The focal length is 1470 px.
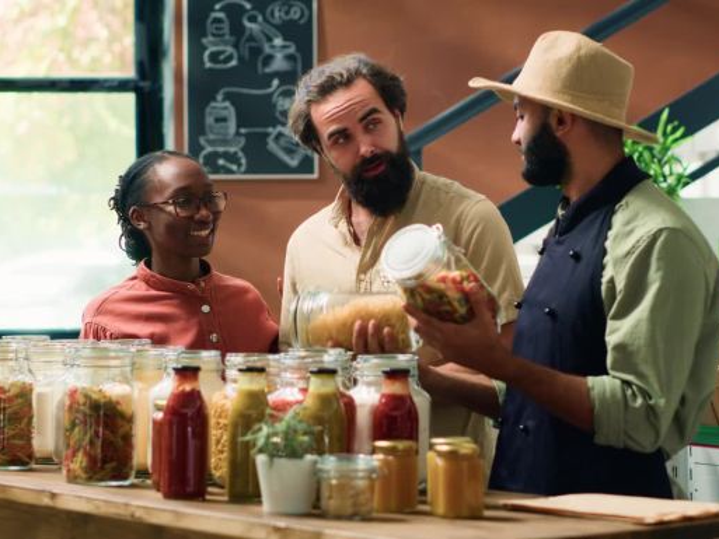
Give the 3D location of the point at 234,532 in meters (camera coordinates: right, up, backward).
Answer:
(-0.17, -0.37, -2.05)

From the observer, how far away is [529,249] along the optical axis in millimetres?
6267

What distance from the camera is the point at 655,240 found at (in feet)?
8.02

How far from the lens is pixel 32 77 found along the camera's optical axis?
6016mm

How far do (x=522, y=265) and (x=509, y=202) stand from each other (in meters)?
0.55

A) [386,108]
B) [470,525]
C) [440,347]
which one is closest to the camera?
[470,525]

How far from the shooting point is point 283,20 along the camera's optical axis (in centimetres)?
600

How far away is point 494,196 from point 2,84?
82.2 inches

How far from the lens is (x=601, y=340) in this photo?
101 inches

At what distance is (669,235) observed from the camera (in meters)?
2.44

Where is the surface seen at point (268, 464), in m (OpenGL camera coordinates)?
(-0.13, -0.28, -2.08)

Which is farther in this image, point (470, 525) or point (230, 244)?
point (230, 244)

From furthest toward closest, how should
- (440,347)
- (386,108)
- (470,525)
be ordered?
1. (386,108)
2. (440,347)
3. (470,525)

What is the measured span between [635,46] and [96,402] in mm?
4520

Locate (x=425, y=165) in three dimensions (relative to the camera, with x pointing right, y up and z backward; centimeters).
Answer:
(28, 44, -618)

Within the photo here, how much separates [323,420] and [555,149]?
2.64 ft

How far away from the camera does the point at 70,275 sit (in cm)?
612

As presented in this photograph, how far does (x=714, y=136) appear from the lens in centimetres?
691

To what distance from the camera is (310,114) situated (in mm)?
3181

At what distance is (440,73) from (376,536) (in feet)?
14.4

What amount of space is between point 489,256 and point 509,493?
728 mm

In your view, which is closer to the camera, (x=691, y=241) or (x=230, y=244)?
(x=691, y=241)

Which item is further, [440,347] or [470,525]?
[440,347]
